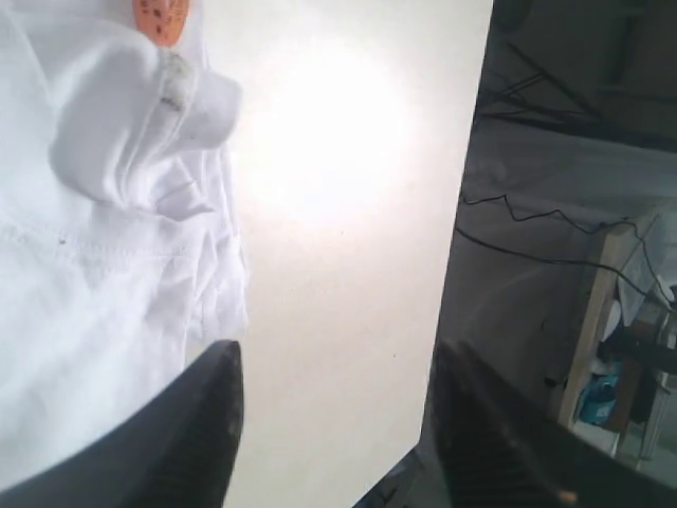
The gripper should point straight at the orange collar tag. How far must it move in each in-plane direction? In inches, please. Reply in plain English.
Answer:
Needs 2.3 inches left and 3.1 inches up to point at the orange collar tag.
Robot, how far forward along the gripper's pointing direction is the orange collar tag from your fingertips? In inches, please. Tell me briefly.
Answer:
That'd be 3.7 inches.
